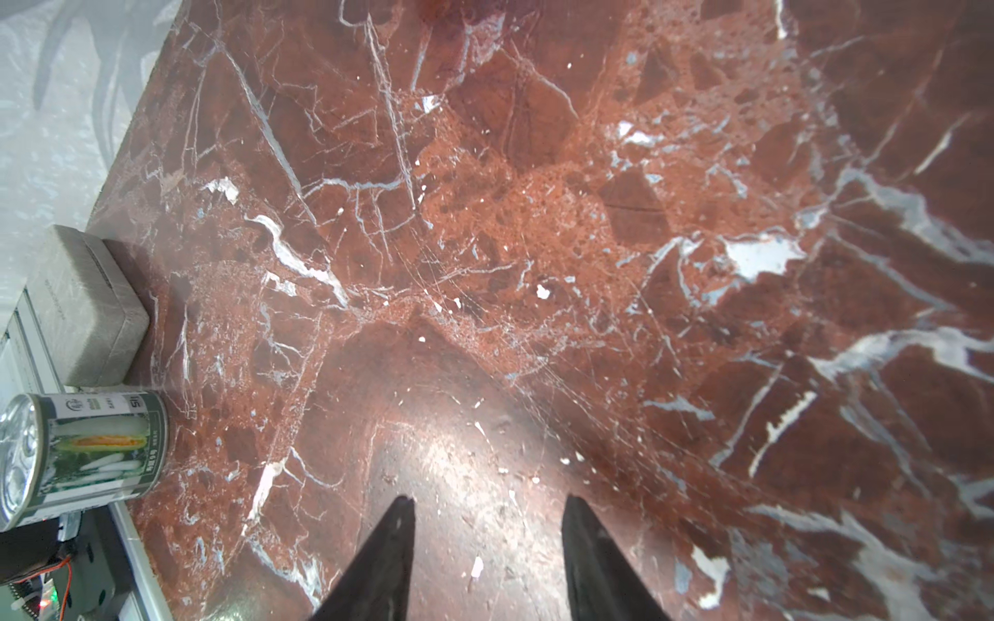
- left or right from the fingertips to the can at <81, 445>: left
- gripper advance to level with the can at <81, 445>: 10 centimetres
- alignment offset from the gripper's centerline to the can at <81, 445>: left 25 centimetres; down 8 centimetres
